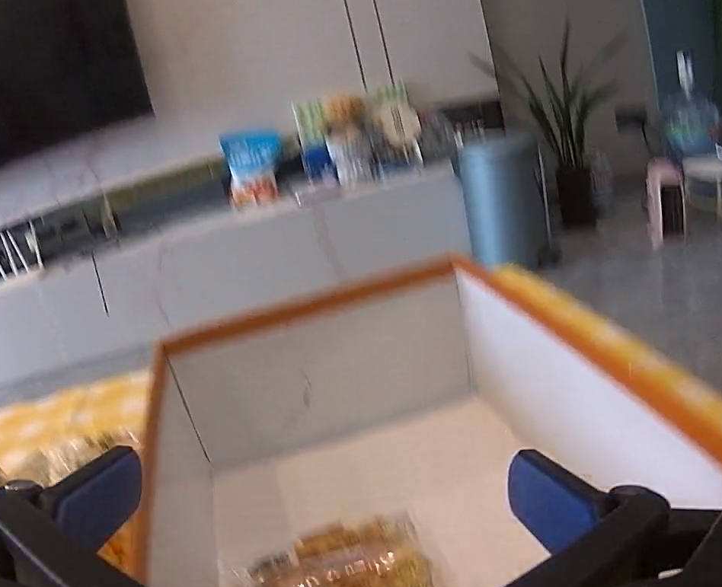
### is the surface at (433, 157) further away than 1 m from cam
Yes.

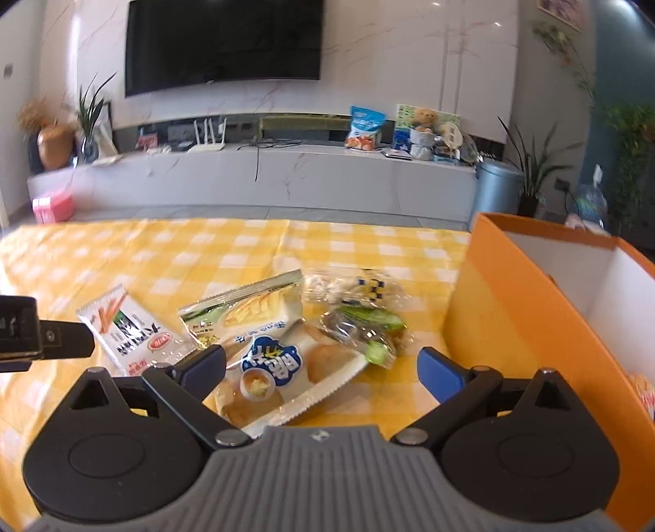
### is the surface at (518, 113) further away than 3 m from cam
No.

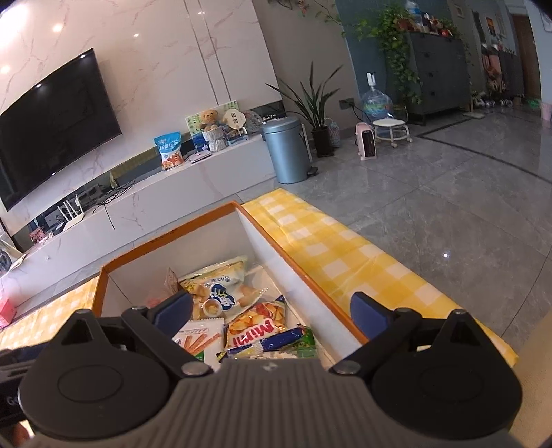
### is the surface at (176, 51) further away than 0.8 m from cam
Yes.

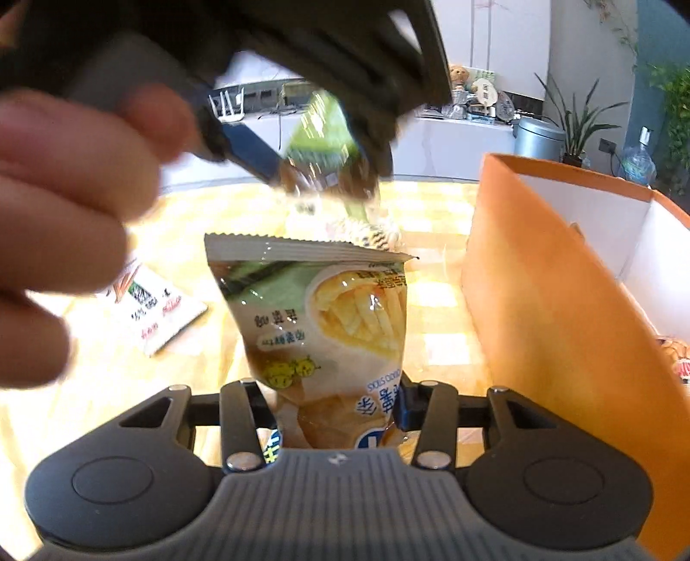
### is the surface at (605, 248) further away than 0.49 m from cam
No.

